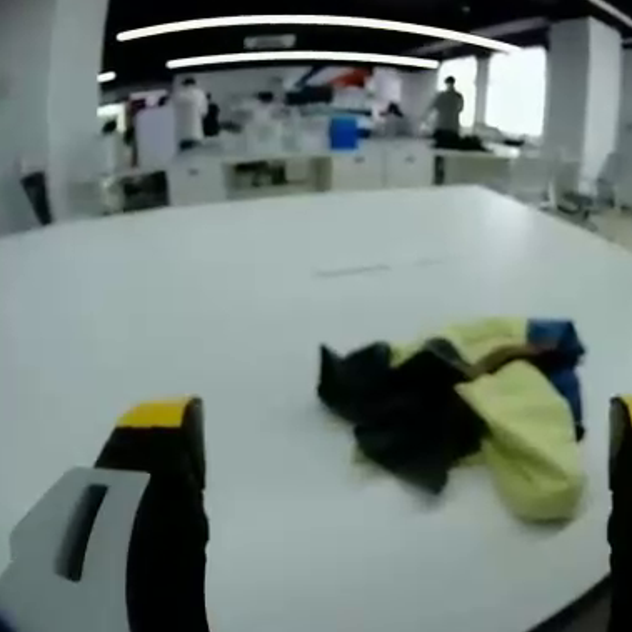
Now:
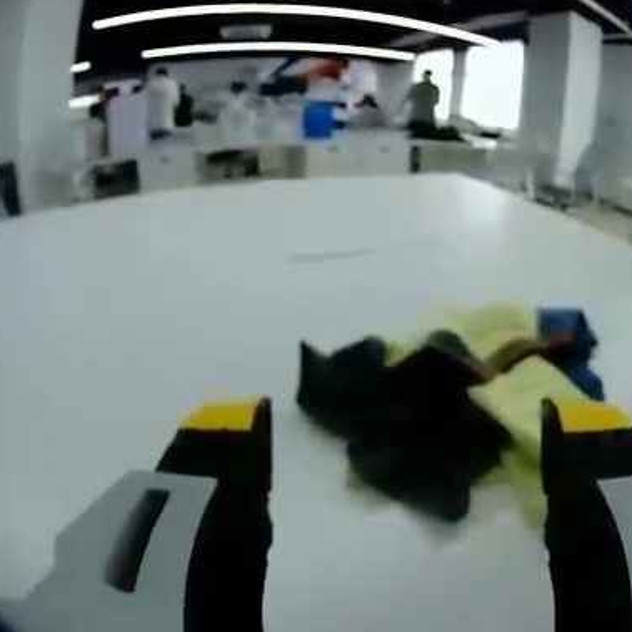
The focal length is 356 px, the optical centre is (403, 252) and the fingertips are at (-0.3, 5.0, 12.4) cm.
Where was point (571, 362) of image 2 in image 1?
[556, 367]
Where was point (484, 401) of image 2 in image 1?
[468, 396]
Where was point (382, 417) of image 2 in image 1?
[384, 407]
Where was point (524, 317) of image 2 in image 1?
[515, 327]
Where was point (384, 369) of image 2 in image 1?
[389, 369]
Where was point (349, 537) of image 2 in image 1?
[350, 506]
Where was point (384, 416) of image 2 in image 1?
[386, 406]
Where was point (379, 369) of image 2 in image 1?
[385, 369]
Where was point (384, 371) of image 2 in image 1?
[389, 371]
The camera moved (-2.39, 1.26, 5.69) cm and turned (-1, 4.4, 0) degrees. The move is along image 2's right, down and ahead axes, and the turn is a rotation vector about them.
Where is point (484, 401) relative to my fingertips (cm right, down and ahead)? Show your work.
Match in image 1: (468, 396)
Lens distortion: significant, but it mostly cancels in the depth
With the camera's turn undone = (468, 396) rotated by (1, -4.4, 0) degrees = (440, 387)
Disparity in x = 440 - 484 = -44 px
Pixels from centre = 440 - 403 = 37 px
Depth = (focal length * move right - pixels from centre * move ahead) / disparity = (356 * (-2.39) - 37 * 5.69) / (-44) = (-850.84 - 210.53) / (-44) = -1061.37 / (-44) = 24.1 cm
Right of the camera ~ 6.0 cm
Down from the camera ~ 10.9 cm
Offset = (right, down, depth) - fingertips = (6.0, 10.9, 24.1) - (-0.3, 5.0, 12.4) = (6.3, 5.9, 11.7) cm
Between the fingers? no
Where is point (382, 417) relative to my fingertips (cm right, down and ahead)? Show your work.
Match in image 1: (384, 407)
Lens distortion: significant, but it mostly cancels in the depth
With the camera's turn undone = (384, 407) rotated by (1, -4.4, 0) degrees = (357, 401)
Disparity in x = 357 - 382 = -25 px
Pixels from centre = 357 - 403 = -46 px
Depth = (focal length * move right - pixels from centre * move ahead) / disparity = (356 * (-2.39) - (-46) * 5.69) / (-25) = (-850.84 - (-261.74)) / (-25) = -589.1 / (-25) = 23.6 cm
Right of the camera ~ -1.5 cm
Down from the camera ~ 11.9 cm
Offset = (right, down, depth) - fingertips = (-1.5, 11.9, 23.6) - (-0.3, 5.0, 12.4) = (-1.2, 6.9, 11.2) cm
Between the fingers? no
